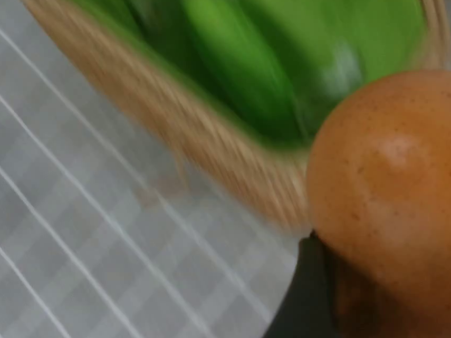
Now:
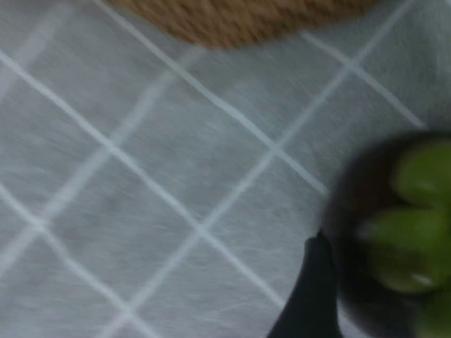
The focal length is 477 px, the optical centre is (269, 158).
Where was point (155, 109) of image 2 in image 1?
[260, 261]
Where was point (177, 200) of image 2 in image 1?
[268, 307]
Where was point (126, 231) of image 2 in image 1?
[241, 321]
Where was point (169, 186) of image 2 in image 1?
[264, 300]
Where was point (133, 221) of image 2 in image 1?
[245, 316]
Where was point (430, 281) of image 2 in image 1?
out of view
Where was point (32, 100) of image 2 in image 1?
[200, 251]
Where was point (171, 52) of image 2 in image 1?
[269, 235]
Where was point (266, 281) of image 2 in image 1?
out of view
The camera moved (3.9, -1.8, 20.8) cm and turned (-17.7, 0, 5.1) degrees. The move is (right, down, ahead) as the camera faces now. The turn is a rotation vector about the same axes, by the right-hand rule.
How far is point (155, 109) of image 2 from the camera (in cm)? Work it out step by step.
Same point in image 1: (260, 261)
Lens distortion: small
Without the rotation = (260, 261) rotated by (17.7, 0, -5.1) degrees = (263, 113)
Parallax in x = 263 - 155 = 108 px
Pixels from centre = 263 - 269 = -6 px
Depth = (focal length × move right - pixels from centre × move ahead) / parallax = (477 × 3.9 - (-6) × 20.8) / 108 = (1860.3 - (-124.8)) / 108 = 1985.1 / 108 = 18.4 cm
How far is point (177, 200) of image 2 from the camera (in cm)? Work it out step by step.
Same point in image 1: (268, 307)
Lens distortion: small
Without the rotation = (268, 307) rotated by (17.7, 0, -5.1) degrees = (274, 155)
Parallax in x = 274 - 177 = 97 px
Pixels from centre = 274 - 269 = 5 px
Depth = (focal length × move right - pixels from centre × move ahead) / parallax = (477 × 3.9 - 5 × 20.8) / 97 = (1860.3 - 104) / 97 = 1756.3 / 97 = 18.1 cm
